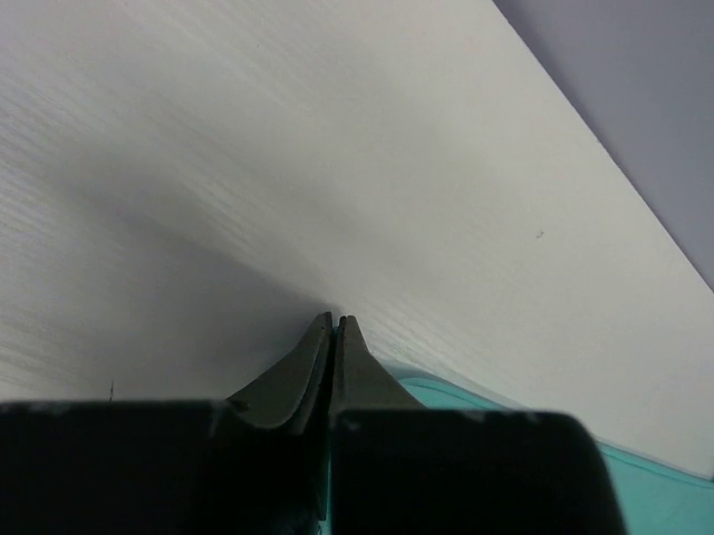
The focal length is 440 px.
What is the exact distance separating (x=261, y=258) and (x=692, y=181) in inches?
7.82

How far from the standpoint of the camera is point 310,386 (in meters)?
0.086

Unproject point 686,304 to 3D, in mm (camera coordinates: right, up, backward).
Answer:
(200, -19, -261)

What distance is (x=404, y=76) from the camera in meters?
0.152

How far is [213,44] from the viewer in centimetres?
12.4

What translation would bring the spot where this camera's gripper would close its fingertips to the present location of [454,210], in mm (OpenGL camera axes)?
(44, 41, -21)

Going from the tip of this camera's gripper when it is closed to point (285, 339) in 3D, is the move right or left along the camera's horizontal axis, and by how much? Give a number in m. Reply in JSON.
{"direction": "left", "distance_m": 0.018}

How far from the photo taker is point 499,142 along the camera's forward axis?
0.574 ft

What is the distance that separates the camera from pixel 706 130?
6.70 inches

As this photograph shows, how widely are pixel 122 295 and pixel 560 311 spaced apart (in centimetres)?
18.6

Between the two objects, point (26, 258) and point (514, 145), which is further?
point (514, 145)

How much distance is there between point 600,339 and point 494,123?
0.430 ft

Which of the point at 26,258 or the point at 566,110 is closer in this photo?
the point at 26,258

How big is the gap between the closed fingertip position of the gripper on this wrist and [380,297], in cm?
2.1

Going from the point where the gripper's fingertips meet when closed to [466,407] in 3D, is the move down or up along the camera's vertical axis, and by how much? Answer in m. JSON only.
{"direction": "down", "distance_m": 0.042}

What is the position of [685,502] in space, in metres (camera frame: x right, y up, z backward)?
(0.228, -0.158, -0.299)

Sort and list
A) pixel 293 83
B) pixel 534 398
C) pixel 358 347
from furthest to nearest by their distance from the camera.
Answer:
pixel 534 398
pixel 293 83
pixel 358 347

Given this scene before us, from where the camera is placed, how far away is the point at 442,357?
0.180m

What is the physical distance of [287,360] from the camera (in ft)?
0.328

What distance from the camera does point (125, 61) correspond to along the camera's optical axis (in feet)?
0.377

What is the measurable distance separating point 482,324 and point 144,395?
0.431ft

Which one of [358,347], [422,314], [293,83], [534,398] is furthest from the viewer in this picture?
[534,398]

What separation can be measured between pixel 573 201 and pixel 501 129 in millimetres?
55

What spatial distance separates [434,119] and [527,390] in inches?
5.23

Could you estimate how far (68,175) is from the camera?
4.46 inches

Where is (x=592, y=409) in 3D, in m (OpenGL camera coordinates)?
(0.129, -0.074, -0.235)

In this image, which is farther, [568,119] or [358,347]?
[568,119]
